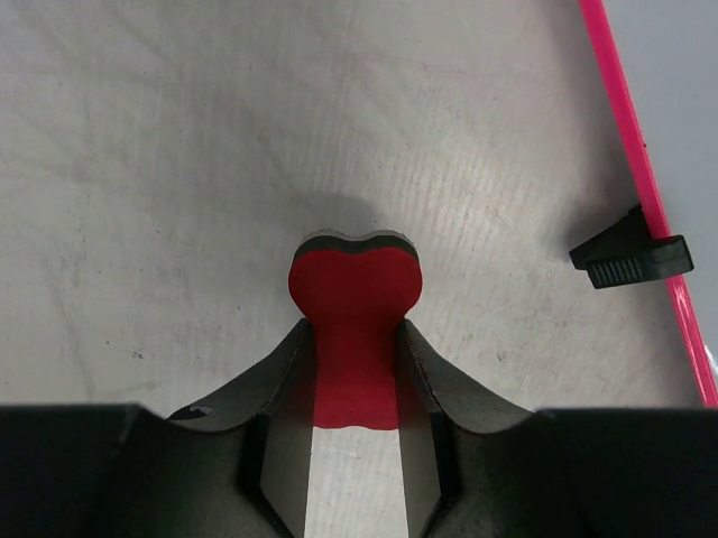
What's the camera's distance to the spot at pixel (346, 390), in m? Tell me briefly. It's about 0.147 m away.
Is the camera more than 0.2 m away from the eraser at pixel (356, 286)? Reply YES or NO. NO.
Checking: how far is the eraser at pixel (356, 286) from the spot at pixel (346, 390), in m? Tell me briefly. Best guess: 0.039 m.
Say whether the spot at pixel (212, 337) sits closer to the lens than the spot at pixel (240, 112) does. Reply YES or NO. NO.
